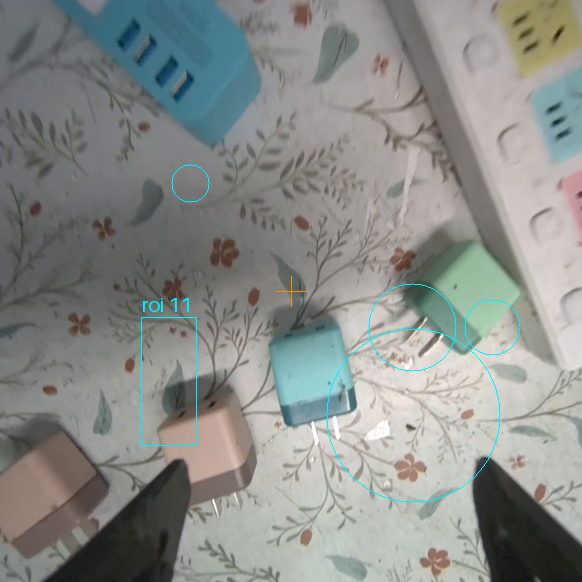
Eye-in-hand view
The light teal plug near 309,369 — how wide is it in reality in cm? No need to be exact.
Looks like 4 centimetres.
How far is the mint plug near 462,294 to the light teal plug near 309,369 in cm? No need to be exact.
Roughly 9 centimetres in a straight line.
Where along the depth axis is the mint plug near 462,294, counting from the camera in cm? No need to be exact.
It's 17 centimetres away.
